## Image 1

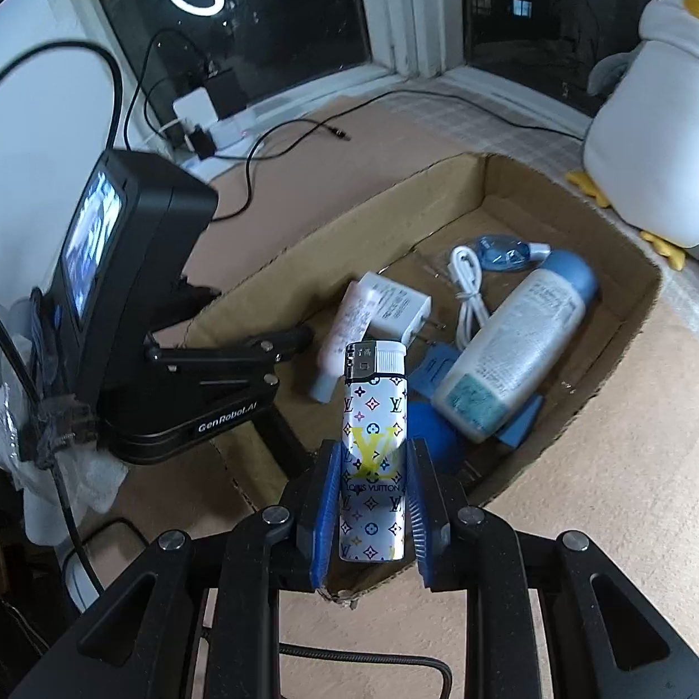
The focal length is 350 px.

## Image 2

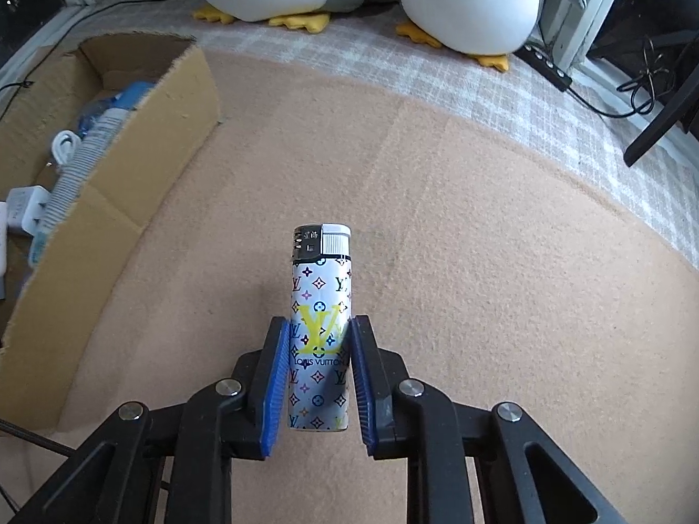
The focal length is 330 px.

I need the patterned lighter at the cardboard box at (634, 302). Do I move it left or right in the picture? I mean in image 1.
Right
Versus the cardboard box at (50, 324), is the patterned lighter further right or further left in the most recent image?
Right
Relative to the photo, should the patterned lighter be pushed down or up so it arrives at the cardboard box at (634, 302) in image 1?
Up
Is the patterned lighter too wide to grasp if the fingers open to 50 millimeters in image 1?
No
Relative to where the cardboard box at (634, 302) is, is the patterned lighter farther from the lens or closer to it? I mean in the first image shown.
Closer
